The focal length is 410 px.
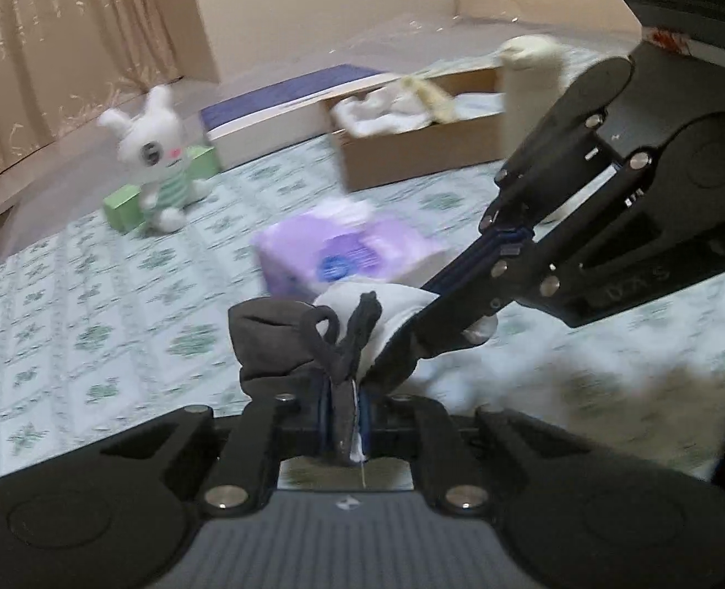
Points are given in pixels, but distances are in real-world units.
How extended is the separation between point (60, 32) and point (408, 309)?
2.175 m

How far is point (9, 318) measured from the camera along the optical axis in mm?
407

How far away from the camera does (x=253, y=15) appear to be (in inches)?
46.34

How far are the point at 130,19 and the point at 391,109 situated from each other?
1773 mm

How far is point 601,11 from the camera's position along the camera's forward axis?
1.092 meters

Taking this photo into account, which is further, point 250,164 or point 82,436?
point 250,164

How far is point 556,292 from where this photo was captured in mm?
110

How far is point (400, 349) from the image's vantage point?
0.156m

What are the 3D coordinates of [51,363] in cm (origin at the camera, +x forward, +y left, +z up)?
(34.0, 32.7, -7.7)

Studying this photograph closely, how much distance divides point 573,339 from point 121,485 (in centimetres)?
30.2

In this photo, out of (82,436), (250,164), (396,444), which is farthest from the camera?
(250,164)

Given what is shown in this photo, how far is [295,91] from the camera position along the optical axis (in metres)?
0.707

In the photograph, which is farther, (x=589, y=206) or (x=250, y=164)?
(x=250, y=164)

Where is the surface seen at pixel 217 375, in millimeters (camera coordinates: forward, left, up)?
(310, 115, -65)

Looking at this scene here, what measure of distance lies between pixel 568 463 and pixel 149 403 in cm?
31.8

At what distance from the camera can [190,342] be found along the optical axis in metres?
0.343

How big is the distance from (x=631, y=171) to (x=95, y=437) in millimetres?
379

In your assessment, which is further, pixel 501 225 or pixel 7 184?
pixel 7 184

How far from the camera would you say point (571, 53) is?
939 mm

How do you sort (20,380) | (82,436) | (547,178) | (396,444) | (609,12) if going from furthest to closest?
(609,12), (20,380), (82,436), (547,178), (396,444)

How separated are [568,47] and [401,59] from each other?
21.96 inches

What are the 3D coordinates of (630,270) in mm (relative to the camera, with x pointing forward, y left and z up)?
(93, -72, 6)

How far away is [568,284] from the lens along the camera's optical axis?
4.20 inches
